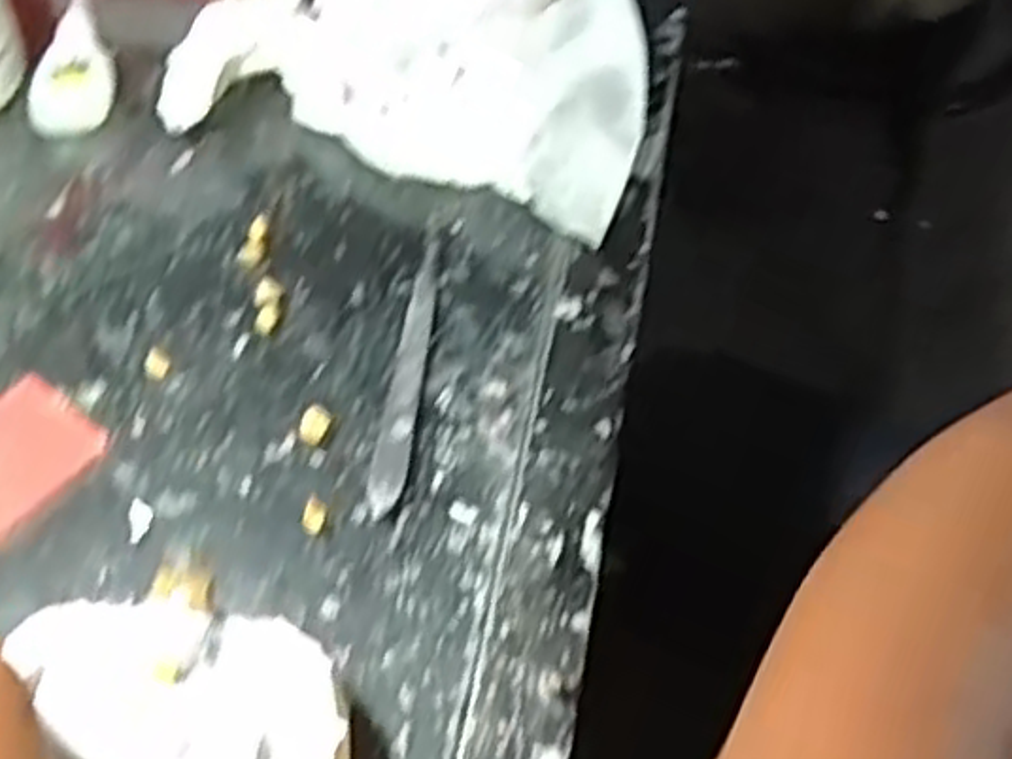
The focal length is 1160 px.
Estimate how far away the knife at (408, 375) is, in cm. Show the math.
Edges: (433, 229), (379, 522)
Real span across the line of sight ≈ 11.3 cm
Apparent span = √((433 - 379)² + (522 - 229)²) = 298 px
Depth = focal length · real span / apparent span = 1160 · 11.3 / 298 = 44.0 cm
